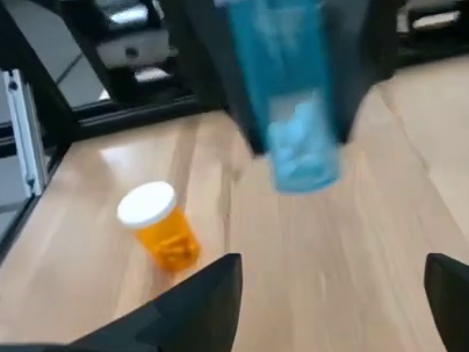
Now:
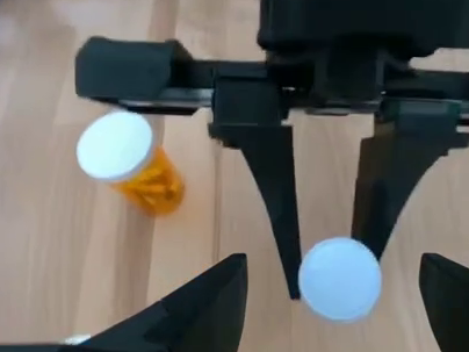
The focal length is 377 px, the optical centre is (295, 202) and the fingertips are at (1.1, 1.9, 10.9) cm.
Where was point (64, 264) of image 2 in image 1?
[96, 319]
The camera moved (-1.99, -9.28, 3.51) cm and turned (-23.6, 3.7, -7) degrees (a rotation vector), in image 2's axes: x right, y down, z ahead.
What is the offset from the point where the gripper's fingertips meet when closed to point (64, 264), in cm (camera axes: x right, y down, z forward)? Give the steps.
In image 1: (96, 319)
Lens distortion: small
Without the rotation = (96, 319) rotated by (23.6, -3.7, 7) degrees = (66, 135)
Parallax in y = 135 - 264 = -129 px
Pixels from centre = 135 - 202 = -67 px
Depth = (focal length × move down - pixels from centre × move ahead) / parallax = (377 × (-9.28) - (-67) × 3.51) / (-129) = (-3498.56 - (-235.17)) / (-129) = -3263.39 / (-129) = 25.3 cm
Right of the camera ≈ -15.7 cm
Down from the camera ≈ 4.2 cm
Offset = (right, down, depth) - fingertips = (-15.7, 4.2, 25.3) - (1.1, 1.9, 10.9) = (-16.8, 2.3, 14.4) cm
Between the fingers? no
